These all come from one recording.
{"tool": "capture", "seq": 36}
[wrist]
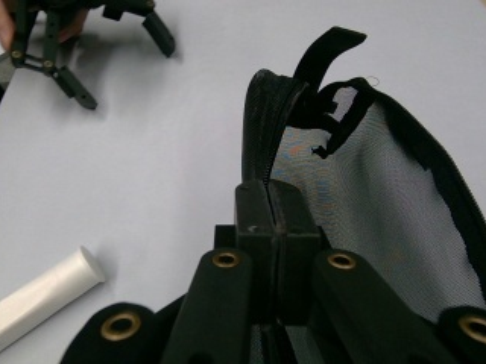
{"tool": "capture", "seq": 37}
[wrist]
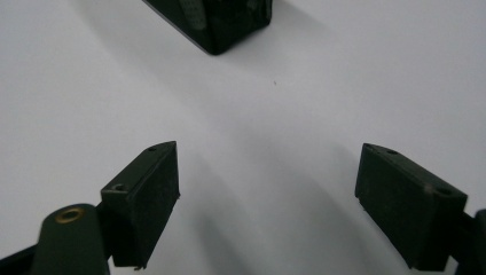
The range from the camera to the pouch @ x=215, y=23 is 149 millimetres.
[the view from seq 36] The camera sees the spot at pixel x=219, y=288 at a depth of 62 millimetres.
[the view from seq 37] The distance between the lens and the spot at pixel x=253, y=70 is 159 millimetres.
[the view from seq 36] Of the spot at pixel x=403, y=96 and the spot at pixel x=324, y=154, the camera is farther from the spot at pixel x=403, y=96.
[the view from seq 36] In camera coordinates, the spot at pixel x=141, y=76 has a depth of 326 millimetres.
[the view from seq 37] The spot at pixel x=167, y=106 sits 149 millimetres from the camera.
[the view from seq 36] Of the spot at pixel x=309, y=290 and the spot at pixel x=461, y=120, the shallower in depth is the spot at pixel x=309, y=290.
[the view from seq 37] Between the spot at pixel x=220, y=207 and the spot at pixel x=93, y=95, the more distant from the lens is the spot at pixel x=93, y=95.
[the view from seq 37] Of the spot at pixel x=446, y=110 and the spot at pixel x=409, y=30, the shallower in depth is the spot at pixel x=446, y=110.
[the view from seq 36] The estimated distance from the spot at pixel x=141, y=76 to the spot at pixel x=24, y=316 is 233 millimetres.
